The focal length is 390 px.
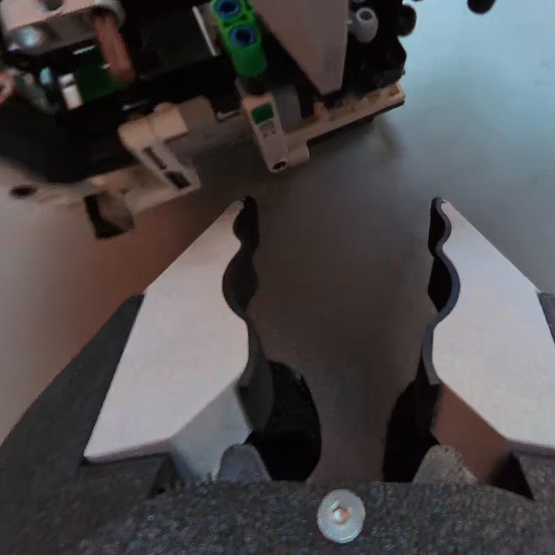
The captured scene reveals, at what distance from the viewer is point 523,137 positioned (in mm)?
151

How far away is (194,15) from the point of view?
10.1cm

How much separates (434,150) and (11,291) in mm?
181

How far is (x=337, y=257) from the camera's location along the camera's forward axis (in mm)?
157

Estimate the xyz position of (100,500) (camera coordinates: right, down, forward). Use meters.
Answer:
(-0.023, 0.031, 0.063)

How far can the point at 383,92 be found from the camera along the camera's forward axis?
12.9 centimetres

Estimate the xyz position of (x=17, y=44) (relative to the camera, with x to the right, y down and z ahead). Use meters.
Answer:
(-0.053, -0.050, 0.089)

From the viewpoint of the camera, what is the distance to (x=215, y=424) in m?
0.071

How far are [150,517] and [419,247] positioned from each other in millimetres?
128

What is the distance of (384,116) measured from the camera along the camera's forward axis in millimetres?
163

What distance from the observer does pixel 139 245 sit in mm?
171

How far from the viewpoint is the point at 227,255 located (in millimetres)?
108

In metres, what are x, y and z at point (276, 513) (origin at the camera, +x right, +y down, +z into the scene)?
(0.001, 0.030, 0.053)

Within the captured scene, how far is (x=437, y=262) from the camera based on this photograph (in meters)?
0.099
